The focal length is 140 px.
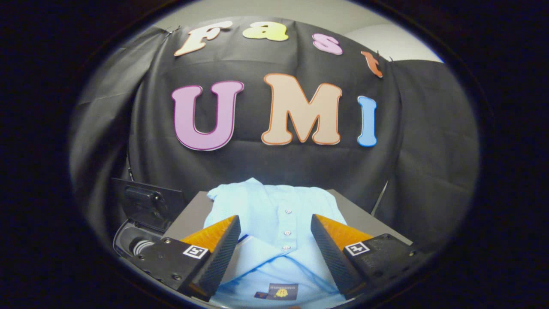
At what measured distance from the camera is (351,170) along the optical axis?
2.000 ft

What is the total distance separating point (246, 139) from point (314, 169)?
305mm

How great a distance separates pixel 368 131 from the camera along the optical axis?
0.574 meters

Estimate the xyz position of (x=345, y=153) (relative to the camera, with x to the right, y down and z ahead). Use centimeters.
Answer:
(29.9, -3.2, 57.8)

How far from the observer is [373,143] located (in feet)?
1.959

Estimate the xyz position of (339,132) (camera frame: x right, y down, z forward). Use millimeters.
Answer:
(257, -132, 543)

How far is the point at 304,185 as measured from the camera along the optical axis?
58.1 centimetres

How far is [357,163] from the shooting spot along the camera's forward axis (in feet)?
1.991

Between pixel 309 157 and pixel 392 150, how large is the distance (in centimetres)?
58.0

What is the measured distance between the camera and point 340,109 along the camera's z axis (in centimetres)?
51.8

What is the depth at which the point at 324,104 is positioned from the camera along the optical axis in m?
0.491

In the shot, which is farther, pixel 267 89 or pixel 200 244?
pixel 267 89

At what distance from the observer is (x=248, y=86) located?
438mm

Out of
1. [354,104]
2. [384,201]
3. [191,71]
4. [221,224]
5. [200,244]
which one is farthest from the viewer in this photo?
[384,201]

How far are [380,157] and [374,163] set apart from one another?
6.2cm

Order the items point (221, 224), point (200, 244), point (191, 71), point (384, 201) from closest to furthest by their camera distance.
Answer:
point (200, 244) < point (221, 224) < point (191, 71) < point (384, 201)

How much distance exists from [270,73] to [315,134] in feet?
1.061

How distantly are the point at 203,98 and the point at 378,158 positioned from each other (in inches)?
35.16

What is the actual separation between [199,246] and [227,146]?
0.458 m

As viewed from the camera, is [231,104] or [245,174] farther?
[245,174]

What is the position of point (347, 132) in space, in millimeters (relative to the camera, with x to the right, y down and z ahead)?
(304, -139, 552)

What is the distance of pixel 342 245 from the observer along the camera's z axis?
7.7cm

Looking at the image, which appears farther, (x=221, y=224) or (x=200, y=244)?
(x=221, y=224)
